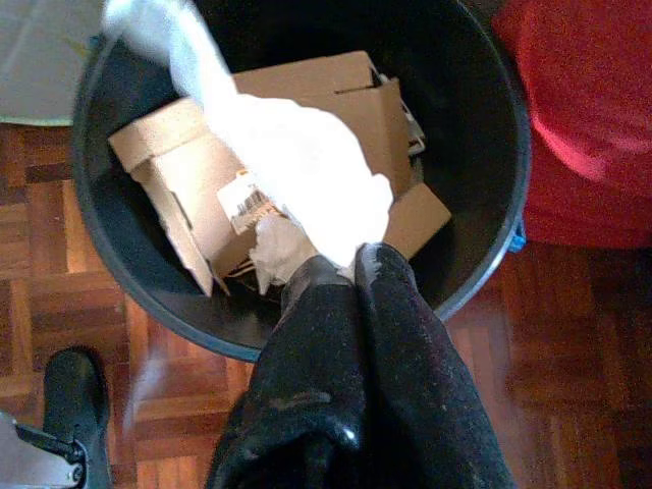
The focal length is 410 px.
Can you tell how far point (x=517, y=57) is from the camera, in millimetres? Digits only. 280
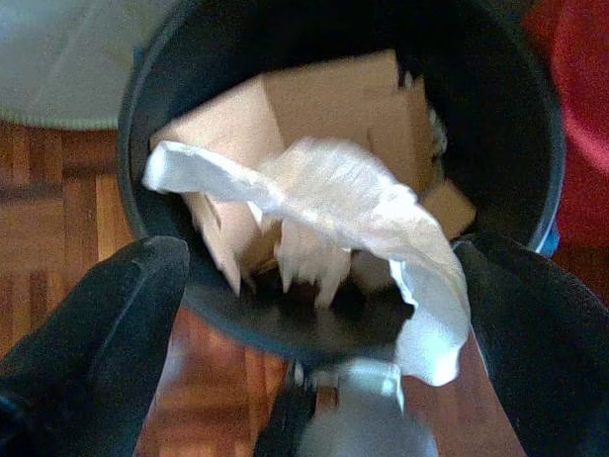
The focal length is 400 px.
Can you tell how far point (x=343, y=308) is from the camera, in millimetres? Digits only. 386
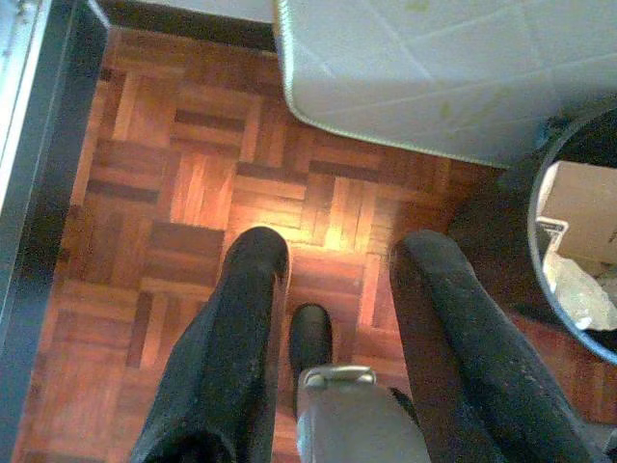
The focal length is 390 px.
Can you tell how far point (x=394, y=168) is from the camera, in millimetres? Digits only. 704
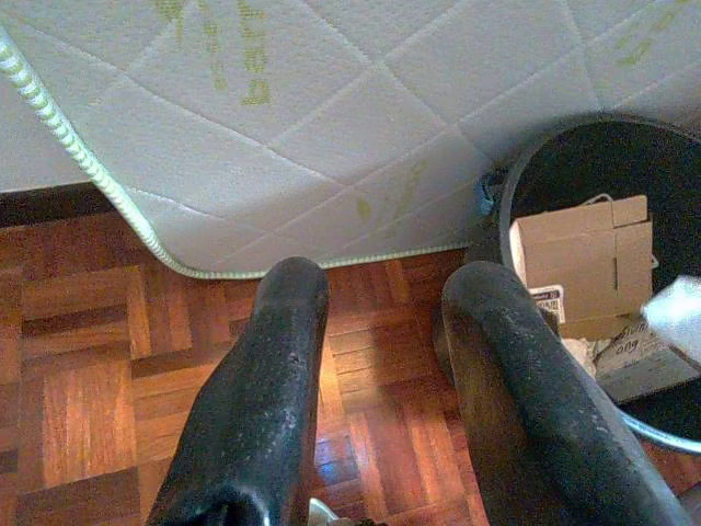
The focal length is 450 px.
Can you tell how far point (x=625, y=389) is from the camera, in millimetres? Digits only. 474
